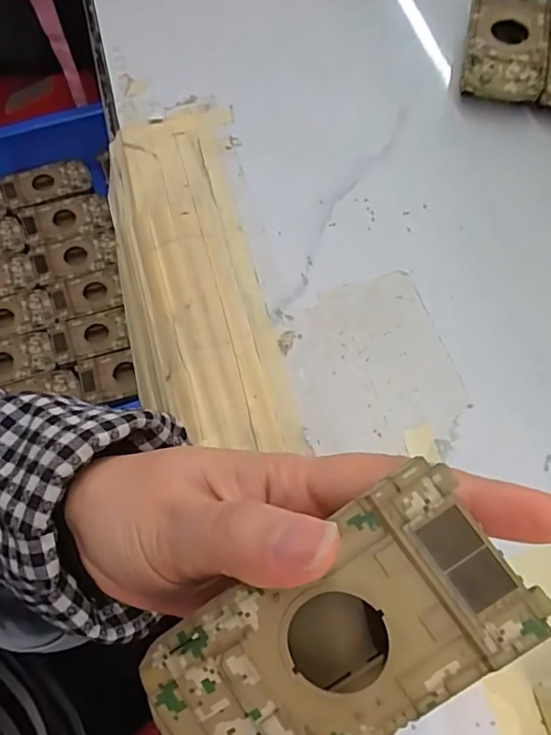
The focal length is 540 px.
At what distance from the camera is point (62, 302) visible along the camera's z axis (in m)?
0.57

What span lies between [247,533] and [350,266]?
0.22 meters

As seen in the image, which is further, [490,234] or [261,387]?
[490,234]

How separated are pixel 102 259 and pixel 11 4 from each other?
0.31 meters

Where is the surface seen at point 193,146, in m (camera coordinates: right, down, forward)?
(-0.054, -0.143, 0.367)

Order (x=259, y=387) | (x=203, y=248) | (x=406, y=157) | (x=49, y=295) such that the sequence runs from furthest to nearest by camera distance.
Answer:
(x=49, y=295) → (x=406, y=157) → (x=203, y=248) → (x=259, y=387)

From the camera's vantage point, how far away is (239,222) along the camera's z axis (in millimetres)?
333

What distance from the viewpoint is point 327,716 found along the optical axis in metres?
0.13

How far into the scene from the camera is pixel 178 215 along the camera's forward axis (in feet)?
1.08

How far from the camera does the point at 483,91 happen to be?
36.9 centimetres

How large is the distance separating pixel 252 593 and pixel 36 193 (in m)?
0.61

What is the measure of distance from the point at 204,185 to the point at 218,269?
67mm

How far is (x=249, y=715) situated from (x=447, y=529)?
0.07 meters

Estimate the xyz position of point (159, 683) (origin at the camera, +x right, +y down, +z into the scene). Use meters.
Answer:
(-0.031, 0.084, 0.134)

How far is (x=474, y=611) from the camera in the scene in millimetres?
125

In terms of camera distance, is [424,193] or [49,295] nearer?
[424,193]

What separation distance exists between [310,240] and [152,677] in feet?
0.85

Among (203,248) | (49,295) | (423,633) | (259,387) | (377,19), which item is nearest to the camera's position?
(423,633)

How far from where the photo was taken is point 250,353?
11.55 inches

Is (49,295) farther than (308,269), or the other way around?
(49,295)

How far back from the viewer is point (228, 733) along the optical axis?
12.9 centimetres

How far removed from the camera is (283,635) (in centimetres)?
13.1

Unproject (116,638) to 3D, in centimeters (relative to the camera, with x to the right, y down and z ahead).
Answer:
(-6.2, 10.6, 19.9)
